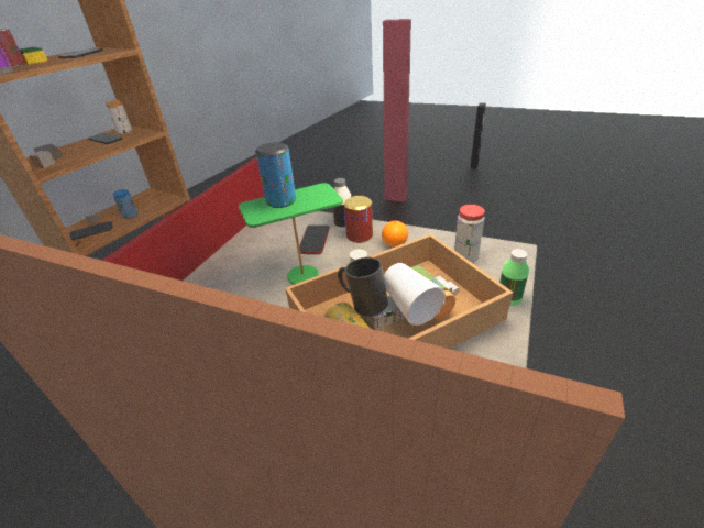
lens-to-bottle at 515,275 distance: 82.0 cm.
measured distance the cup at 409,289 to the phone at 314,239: 43.7 cm.
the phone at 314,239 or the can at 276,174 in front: The can.
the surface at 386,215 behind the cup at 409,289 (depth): 216.2 cm.
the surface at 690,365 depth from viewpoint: 172.2 cm.
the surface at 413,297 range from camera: 73.6 cm.
